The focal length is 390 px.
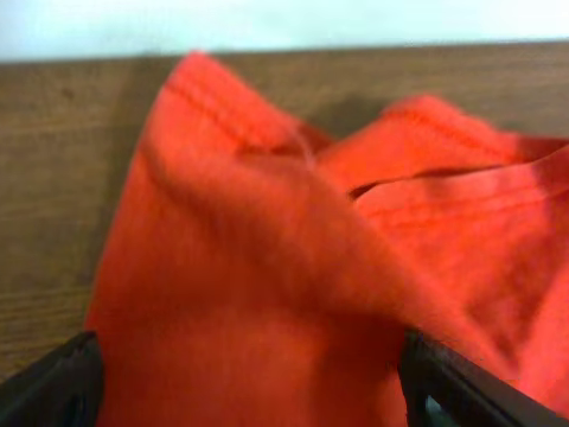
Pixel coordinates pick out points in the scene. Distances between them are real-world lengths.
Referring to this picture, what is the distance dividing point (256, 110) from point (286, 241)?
1.99 inches

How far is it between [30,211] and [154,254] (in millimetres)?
45

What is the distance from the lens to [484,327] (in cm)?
12.5

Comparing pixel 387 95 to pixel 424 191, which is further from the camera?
pixel 387 95

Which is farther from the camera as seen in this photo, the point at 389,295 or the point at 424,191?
the point at 424,191

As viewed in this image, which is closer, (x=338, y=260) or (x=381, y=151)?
(x=338, y=260)

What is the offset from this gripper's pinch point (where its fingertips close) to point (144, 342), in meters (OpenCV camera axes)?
(-0.030, 0.001, 0.009)

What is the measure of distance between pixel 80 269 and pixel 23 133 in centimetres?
5.5

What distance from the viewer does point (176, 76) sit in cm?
13.4

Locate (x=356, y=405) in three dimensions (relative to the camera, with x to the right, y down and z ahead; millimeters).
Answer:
(20, 53, 108)

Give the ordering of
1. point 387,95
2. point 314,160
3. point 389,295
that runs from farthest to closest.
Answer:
point 387,95 > point 314,160 > point 389,295

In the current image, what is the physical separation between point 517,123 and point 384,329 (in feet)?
0.393

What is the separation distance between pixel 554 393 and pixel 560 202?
69 mm

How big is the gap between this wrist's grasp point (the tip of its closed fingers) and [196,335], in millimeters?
20

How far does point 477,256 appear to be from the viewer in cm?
13.8

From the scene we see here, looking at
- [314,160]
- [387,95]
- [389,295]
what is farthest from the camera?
[387,95]

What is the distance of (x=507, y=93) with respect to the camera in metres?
0.182

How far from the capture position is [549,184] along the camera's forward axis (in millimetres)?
153

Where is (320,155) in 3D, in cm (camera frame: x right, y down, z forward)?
(1.2, -2.0, 13.7)

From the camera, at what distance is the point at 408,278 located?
118 millimetres

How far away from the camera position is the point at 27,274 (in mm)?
110

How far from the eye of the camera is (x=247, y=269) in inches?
4.55

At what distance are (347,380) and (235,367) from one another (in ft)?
0.106

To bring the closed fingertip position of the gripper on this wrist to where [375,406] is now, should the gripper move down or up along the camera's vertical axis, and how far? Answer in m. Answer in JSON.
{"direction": "down", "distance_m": 0.019}

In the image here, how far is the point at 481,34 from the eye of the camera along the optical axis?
18.7 centimetres

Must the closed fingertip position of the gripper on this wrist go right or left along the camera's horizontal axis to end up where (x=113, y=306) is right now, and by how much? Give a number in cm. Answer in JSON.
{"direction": "left", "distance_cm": 4.0}

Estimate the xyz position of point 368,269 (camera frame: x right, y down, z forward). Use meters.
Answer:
(0.024, 0.017, 0.116)
